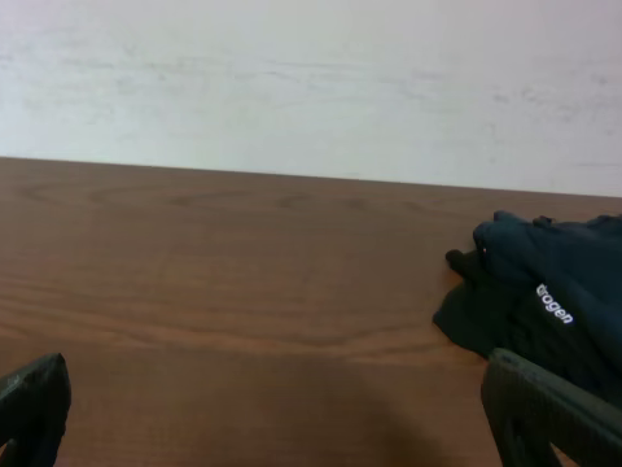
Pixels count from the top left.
Question: What's the depth to the spot at (x=172, y=382)? Reply in plain English.
Answer: It's about 29 centimetres away.

Question: What depth does the camera see the spot at (x=101, y=348) at? Reply in plain English.
Answer: The spot at (x=101, y=348) sits about 30 centimetres away.

Question: Say how far the spot at (x=354, y=100) is from the spot at (x=189, y=36). Reply in plain English.
Answer: Roughly 22 centimetres.

Question: how far away is the spot at (x=354, y=100) from the camera in this shot
Reply in plain English.
Answer: About 56 centimetres from the camera.

Question: farther from camera: the spot at (x=358, y=344) or the spot at (x=51, y=60)? Reply in plain English.
Answer: Farther: the spot at (x=51, y=60)

Question: Using depth, how far is the spot at (x=101, y=348) from the spot at (x=51, y=60)? Reply in plain English.
Answer: The distance is about 42 centimetres.

Question: Range to the spot at (x=340, y=219)? Reply in plain English.
Answer: Depth: 51 centimetres.

Question: So how far is the spot at (x=340, y=219) from the spot at (x=358, y=344)? Reply in plain English.
Answer: Best guess: 20 centimetres.

